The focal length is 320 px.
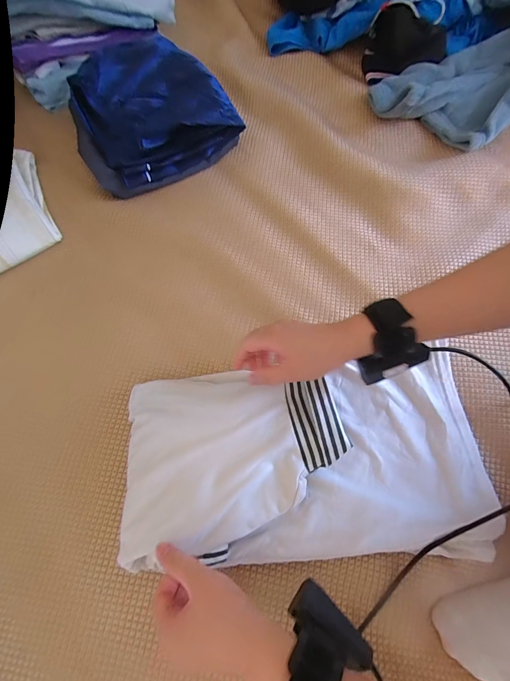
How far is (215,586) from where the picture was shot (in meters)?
0.266

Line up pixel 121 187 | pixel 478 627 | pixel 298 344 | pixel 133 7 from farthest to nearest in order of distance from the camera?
pixel 133 7
pixel 121 187
pixel 478 627
pixel 298 344

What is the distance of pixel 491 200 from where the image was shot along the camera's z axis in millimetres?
496

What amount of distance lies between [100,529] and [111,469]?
64 millimetres

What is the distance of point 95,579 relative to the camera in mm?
346

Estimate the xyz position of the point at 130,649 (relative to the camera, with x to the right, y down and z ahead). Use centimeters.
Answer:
(-12.8, 31.5, 32.4)

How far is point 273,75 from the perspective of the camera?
0.615m

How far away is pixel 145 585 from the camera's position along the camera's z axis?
1.124 ft

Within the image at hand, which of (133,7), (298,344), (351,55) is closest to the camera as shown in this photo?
(298,344)

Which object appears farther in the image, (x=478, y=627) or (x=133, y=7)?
(x=133, y=7)

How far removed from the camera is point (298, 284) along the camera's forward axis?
0.468 m

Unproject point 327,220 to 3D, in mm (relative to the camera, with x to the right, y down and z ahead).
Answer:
(114, -190, 502)

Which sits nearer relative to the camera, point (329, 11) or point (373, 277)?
point (373, 277)

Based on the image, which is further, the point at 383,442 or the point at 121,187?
the point at 121,187

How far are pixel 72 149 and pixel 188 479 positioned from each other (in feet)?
1.936

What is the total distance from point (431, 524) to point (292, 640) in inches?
7.87

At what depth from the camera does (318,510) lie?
35.3 cm

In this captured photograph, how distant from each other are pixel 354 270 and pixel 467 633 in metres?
0.447

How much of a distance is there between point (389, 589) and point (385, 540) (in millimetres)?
53

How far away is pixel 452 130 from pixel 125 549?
2.513 ft

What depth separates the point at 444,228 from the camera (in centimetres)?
49.0

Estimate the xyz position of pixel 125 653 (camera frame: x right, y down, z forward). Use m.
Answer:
(-0.132, 0.319, 0.322)

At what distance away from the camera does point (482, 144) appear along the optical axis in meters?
0.507
